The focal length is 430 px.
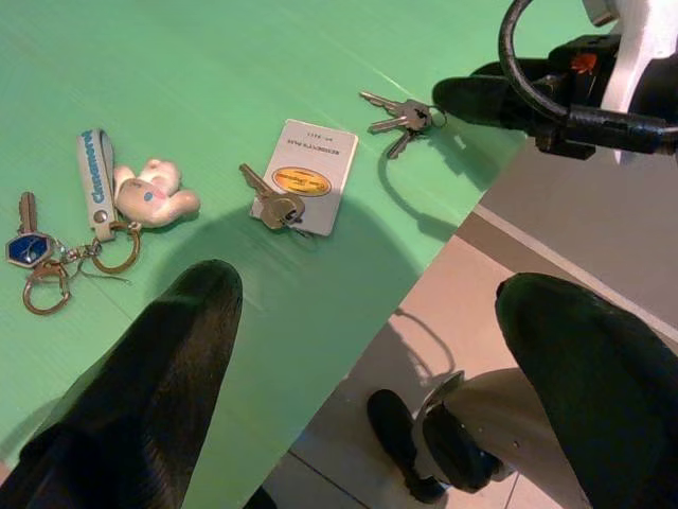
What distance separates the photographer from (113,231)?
0.230 metres

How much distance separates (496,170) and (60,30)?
312mm

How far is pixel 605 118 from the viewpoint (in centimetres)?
15.8

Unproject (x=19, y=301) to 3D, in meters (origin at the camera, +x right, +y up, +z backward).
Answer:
(-0.161, -0.022, -0.210)

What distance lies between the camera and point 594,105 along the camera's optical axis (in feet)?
0.655

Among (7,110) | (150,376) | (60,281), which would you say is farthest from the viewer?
(7,110)

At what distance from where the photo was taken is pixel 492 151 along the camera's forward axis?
1.000ft

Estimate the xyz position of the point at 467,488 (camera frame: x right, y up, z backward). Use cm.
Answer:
(12.0, -22.4, -41.2)

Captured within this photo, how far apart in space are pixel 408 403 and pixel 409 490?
0.143 meters

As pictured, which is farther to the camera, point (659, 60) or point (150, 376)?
point (659, 60)

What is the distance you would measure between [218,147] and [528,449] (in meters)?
0.304

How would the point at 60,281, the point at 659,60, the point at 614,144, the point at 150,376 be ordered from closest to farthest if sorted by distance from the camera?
the point at 150,376
the point at 614,144
the point at 659,60
the point at 60,281

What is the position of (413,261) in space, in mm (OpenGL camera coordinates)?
(43, -3, -261)

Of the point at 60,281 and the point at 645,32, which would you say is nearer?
the point at 645,32

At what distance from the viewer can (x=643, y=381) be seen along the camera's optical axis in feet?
0.204

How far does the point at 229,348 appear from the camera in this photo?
0.323 feet

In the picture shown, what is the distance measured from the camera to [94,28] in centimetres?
29.1

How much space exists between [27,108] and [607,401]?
32.1 centimetres

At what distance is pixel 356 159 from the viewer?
28.2cm

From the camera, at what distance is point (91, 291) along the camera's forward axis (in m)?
0.218

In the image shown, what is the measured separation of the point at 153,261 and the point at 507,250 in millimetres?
776

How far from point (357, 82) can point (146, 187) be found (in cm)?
16.9

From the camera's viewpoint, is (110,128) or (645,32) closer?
(645,32)
